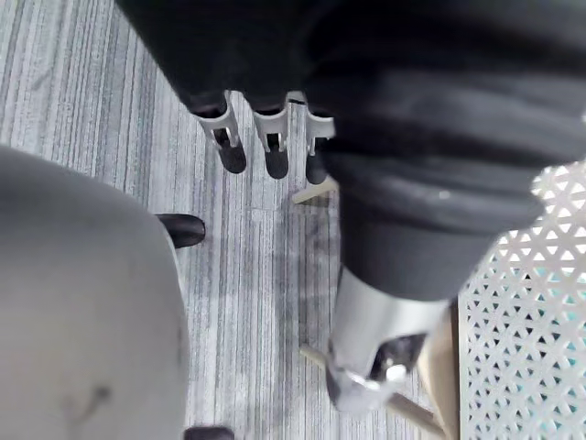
From the surface at (345, 166), how far is the surface at (566, 237)? Roughly is fine. 19 cm
Check: the surface at (566, 237) nearer than 38 cm to camera? True or false? true
How far would I have to move to get from the surface at (317, 339) to the surface at (191, 148) in a straight line? Roughly is fine. 50 cm
farther from camera: the surface at (44, 118) or the surface at (345, 166)? the surface at (44, 118)
How far off is the surface at (44, 118) from the surface at (97, 406)? Roughly is fine. 59 cm
